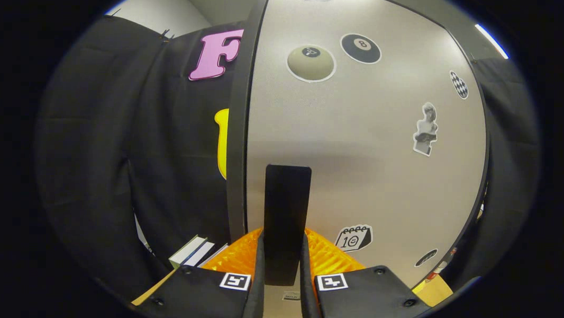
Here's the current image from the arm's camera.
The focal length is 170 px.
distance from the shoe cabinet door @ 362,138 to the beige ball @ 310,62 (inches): 3.7
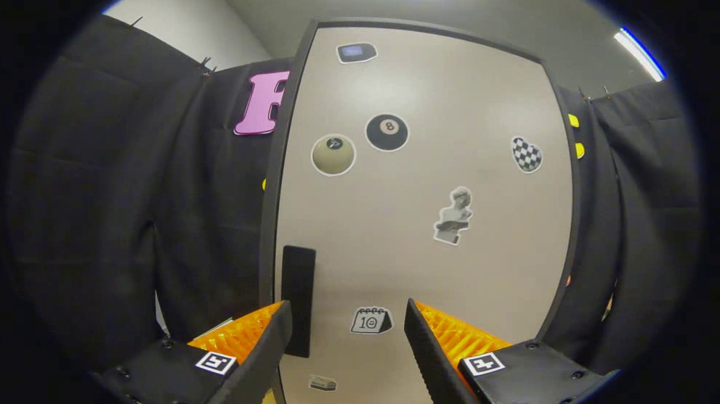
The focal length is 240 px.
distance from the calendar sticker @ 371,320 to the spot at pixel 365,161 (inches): 7.5
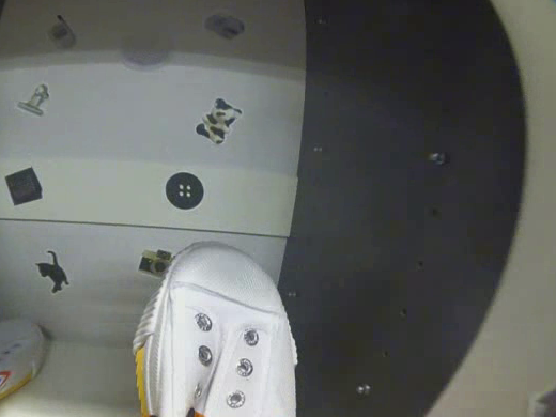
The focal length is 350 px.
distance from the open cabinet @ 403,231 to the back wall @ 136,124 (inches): 11.9
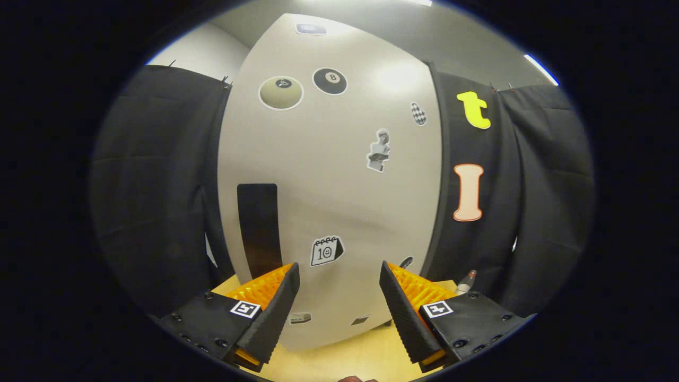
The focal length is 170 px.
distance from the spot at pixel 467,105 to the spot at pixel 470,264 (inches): 34.7
